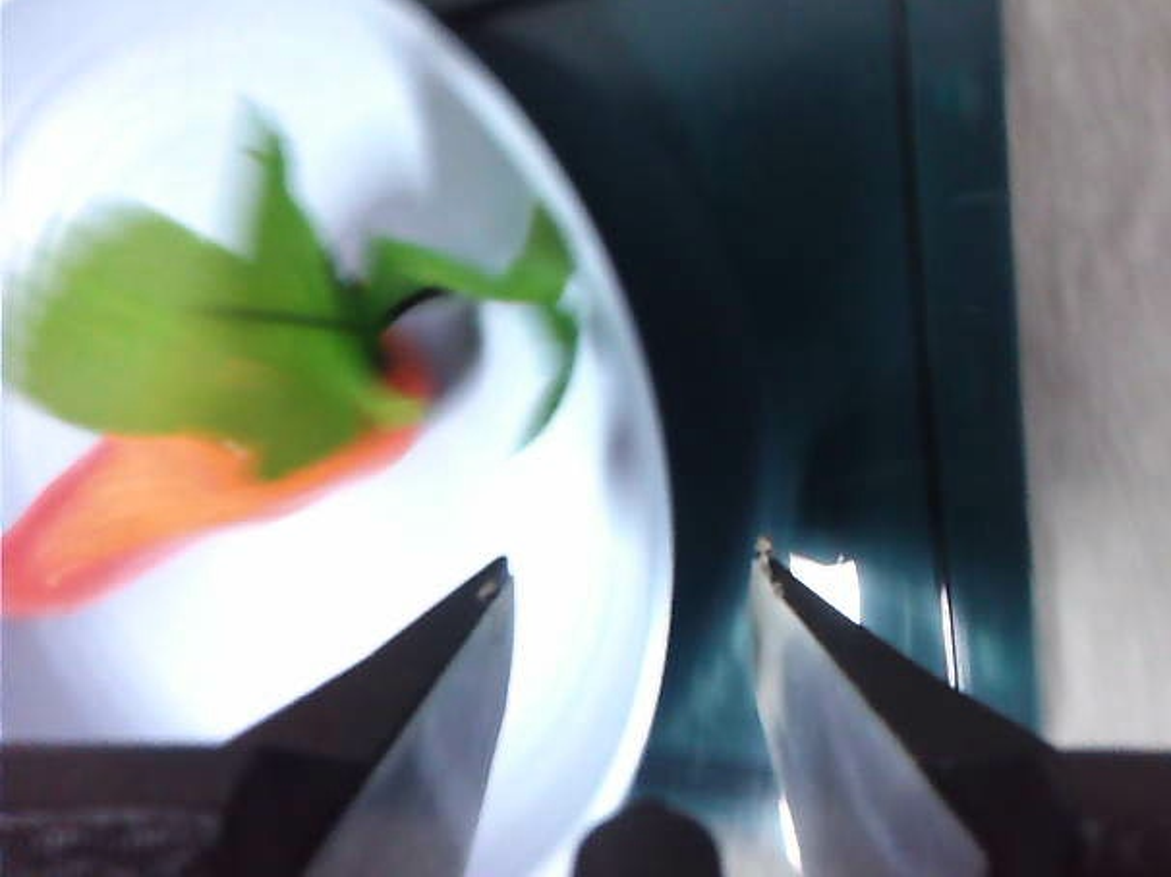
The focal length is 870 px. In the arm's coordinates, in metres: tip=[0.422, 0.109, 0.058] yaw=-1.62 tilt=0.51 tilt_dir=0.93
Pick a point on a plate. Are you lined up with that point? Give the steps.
Plate: at (140, 51)
Going straight down, the gripper lands at: (676, 593)
Gap right in the image ≈ -0.122 m
Gap up in the image ≈ 0.096 m
Image right, in the arm's axes = (cos(yaw), sin(yaw)) = (cos(-1.62), sin(-1.62)) = (-0.049, -0.999)
Image up, in the arm's axes = (-sin(yaw), cos(yaw)) = (0.999, -0.049)
Move = gap right · image right + gap up · image up = -0.122 · (-0.049, -0.999) + 0.096 · (0.999, -0.049) = (0.102, 0.117) m
Target = tip + move = (0.422, 0.109) + (0.102, 0.117) = (0.524, 0.226) m
Distance to move = √(0.102² + 0.117²) = 0.155 m
Lined up (within 0.02 m)? 0.155 ≥ 0.02, so no
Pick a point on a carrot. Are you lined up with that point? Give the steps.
Carrot: at (140, 495)
Going straight down, the gripper lands at: (676, 593)
Gap right in the image ≈ -0.115 m
Gap up in the image ≈ 0.005 m
Image right, in the arm's axes = (cos(yaw), sin(yaw)) = (cos(-1.62), sin(-1.62)) = (-0.049, -0.999)
Image up, in the arm's axes = (-sin(yaw), cos(yaw)) = (0.999, -0.049)
Move = gap right · image right + gap up · image up = -0.115 · (-0.049, -0.999) + 0.005 · (0.999, -0.049) = (0.011, 0.115) m
Target = tip + move = (0.422, 0.109) + (0.011, 0.115) = (0.433, 0.224) m
Distance to move = √(0.011² + 0.115²) = 0.116 m
Lined up (within 0.02 m)? 0.116 ≥ 0.02, so no
